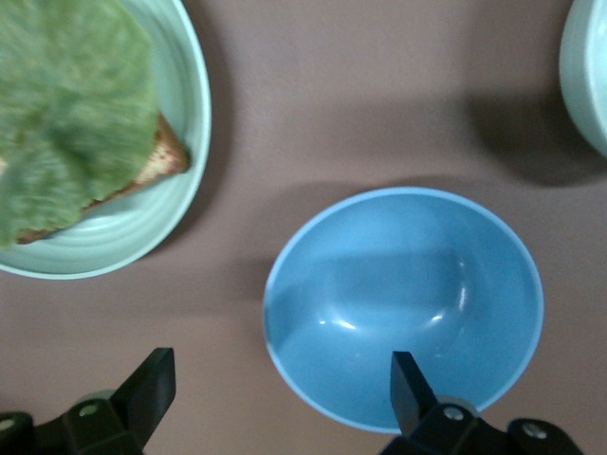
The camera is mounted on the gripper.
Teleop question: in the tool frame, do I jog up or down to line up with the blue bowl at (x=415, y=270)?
To aim directly at the blue bowl at (x=415, y=270), the end effector must shift, in its own frame, up.
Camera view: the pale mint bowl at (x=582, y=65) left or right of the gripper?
I'd say right.
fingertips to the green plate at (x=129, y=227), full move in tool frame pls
In the tool frame, the offset from the fingertips to the green plate at (x=129, y=227) is 0.099 m left, 0.059 m up and 0.066 m forward.
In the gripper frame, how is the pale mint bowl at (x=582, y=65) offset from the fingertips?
The gripper should go 0.134 m right, 0.136 m up and 0.012 m forward.
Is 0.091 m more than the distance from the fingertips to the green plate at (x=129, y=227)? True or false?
False.
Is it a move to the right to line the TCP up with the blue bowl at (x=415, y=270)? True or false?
True.
